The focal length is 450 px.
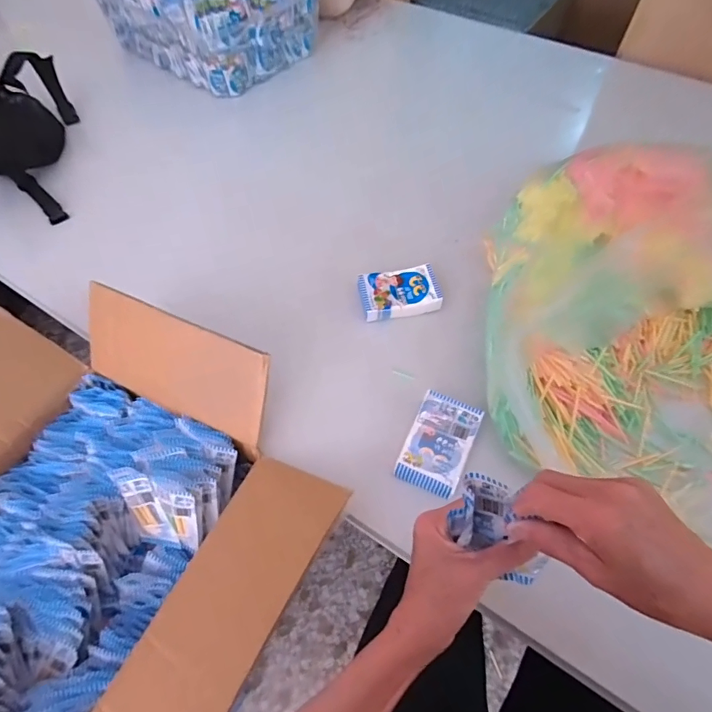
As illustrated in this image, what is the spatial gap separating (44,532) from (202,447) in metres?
0.18

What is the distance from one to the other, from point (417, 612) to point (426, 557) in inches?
1.51

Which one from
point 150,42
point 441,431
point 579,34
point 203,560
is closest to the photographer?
point 203,560

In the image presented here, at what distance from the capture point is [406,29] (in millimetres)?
1188

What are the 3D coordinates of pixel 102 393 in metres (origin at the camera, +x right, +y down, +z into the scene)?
(-0.321, 0.047, 0.570)

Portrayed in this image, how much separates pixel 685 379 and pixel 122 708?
0.70 meters

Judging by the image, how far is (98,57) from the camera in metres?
1.02

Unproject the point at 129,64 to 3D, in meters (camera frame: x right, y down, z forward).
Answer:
(-0.507, -0.654, 1.011)

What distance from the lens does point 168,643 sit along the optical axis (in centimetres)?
40.2

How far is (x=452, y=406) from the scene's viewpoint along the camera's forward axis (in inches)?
20.98

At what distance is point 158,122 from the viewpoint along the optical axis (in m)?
0.94

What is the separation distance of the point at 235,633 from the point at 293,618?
723 millimetres

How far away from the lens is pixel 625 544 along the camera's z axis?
26.3 centimetres

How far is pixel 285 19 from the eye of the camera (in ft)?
3.04

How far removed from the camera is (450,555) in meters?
0.34

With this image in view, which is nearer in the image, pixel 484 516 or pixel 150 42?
pixel 484 516

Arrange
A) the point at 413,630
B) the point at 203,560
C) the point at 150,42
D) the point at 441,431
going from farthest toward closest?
the point at 150,42 → the point at 441,431 → the point at 203,560 → the point at 413,630

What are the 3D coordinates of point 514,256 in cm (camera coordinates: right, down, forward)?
(20.0, -12.5, 56.9)

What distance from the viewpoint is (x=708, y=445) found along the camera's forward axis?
52.9cm

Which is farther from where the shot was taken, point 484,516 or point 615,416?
point 615,416

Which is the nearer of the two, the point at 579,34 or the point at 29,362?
the point at 29,362

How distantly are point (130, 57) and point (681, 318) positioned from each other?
122.1 centimetres

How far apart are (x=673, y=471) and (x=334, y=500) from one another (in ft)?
1.26
